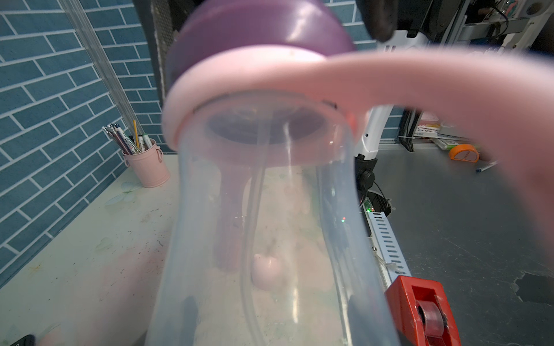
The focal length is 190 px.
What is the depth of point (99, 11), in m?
0.555
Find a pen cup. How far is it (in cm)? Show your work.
Location: (147, 162)
Edge pixels: (140, 153), (159, 185)
Size in the image = sqrt((159 - 140)^2 + (185 - 153)^2) = 37 px
Actual size: about 10.8 cm
Depth = focal length * actual size / size in the image = 190 * 10.8 / 37 = 55.5 cm
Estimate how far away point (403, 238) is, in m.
0.431
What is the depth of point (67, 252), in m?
0.462
